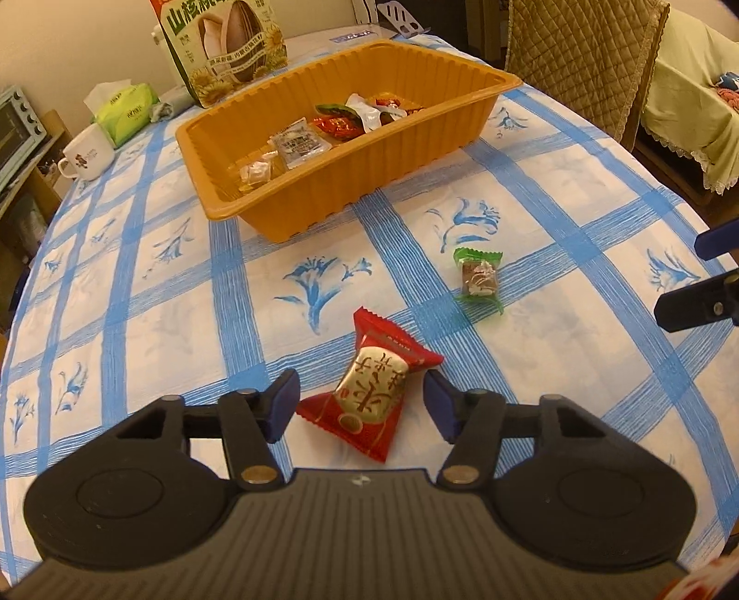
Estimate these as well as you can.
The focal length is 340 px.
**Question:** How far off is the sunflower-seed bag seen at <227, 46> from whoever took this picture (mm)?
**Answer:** 434

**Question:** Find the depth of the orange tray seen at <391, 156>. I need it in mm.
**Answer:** 241

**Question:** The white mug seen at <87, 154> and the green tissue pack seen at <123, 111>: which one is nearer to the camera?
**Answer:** white mug

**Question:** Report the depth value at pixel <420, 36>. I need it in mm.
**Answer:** 525

